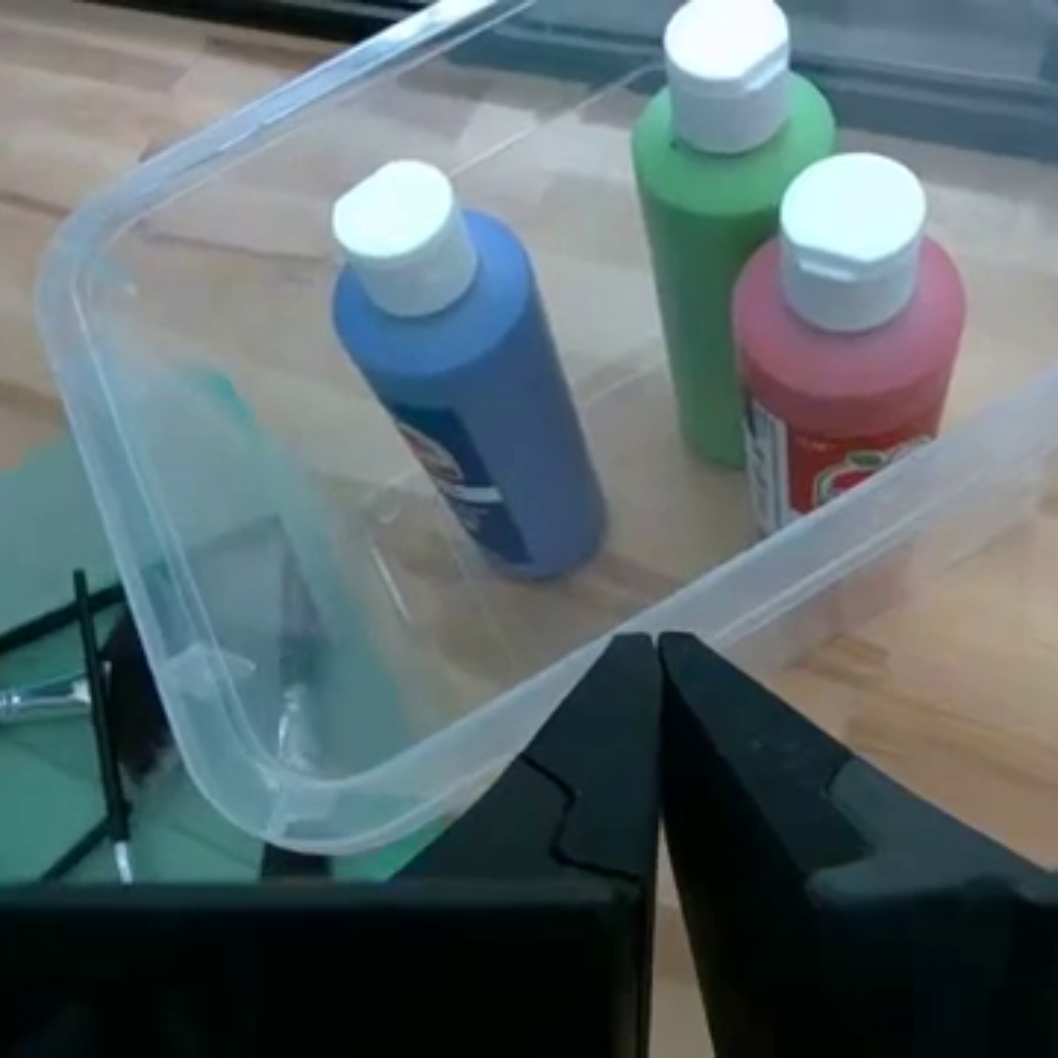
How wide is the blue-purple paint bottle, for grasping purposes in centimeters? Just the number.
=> 4.5
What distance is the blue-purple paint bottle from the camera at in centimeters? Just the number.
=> 22.5
